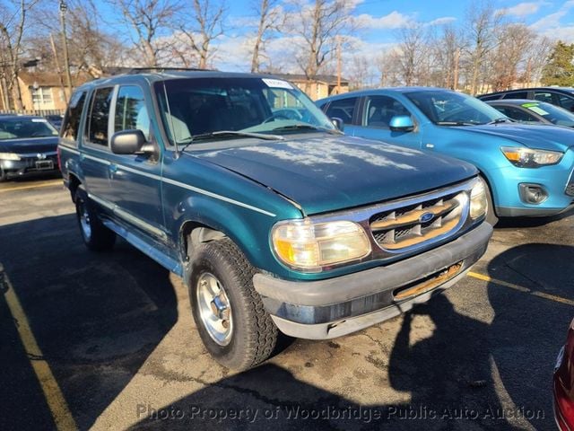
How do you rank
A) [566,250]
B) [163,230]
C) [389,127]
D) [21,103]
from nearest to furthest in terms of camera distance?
[163,230] < [566,250] < [389,127] < [21,103]

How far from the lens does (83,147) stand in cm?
471

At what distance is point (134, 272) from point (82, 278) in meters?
0.52

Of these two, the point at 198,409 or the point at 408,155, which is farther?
the point at 408,155

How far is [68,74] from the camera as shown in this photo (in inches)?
952

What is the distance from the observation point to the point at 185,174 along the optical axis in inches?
113

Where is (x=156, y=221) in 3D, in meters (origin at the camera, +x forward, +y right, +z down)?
(3.37, -1.03, 0.05)

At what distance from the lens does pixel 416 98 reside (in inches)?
229

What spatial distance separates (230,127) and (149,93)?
2.30ft

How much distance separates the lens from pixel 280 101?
13.0ft

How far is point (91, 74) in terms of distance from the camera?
34.3 m

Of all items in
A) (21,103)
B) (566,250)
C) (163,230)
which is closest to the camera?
(163,230)

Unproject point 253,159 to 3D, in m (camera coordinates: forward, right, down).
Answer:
(2.74, -0.22, -0.36)

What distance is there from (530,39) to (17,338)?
1883 inches

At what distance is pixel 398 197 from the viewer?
2414 millimetres

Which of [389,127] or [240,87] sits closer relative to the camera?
[240,87]

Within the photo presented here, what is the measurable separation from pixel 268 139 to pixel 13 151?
9292 millimetres

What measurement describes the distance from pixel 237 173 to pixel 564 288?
3.13 m

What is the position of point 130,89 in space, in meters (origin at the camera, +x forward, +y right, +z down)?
(3.76, -1.38, -1.11)

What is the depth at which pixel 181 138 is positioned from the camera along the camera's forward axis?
318cm

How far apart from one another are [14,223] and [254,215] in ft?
20.0

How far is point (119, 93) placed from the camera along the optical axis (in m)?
3.97
